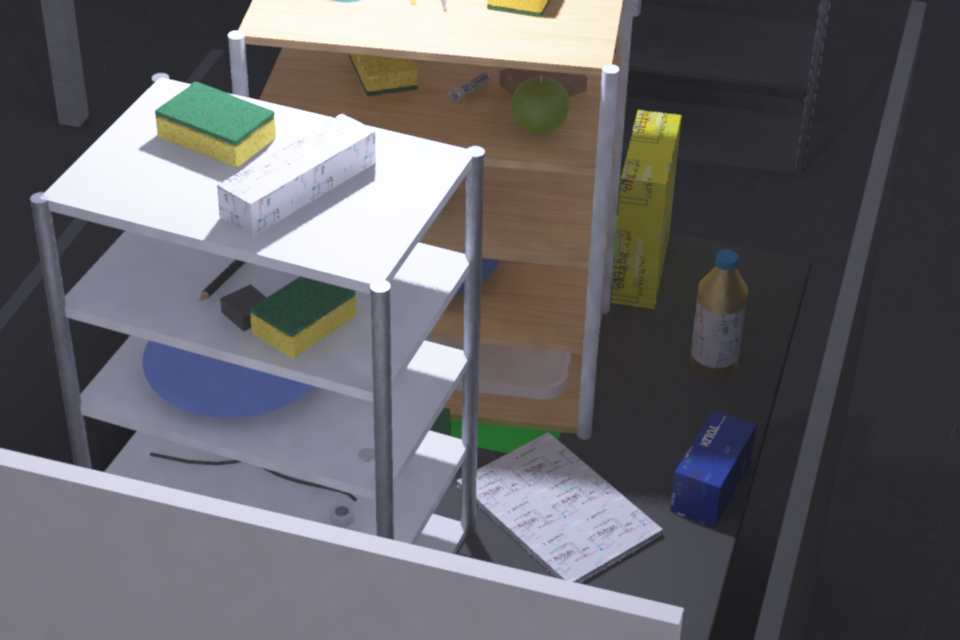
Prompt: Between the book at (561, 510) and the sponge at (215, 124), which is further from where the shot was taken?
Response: The book.

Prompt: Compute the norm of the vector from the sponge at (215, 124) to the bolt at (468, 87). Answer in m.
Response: Roughly 0.47 metres.

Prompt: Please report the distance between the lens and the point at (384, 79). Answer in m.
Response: Roughly 2.32 metres.

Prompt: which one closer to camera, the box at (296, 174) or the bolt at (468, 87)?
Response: The box.

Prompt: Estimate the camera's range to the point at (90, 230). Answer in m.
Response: Roughly 2.55 metres.

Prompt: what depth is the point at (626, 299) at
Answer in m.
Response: Roughly 2.69 metres.

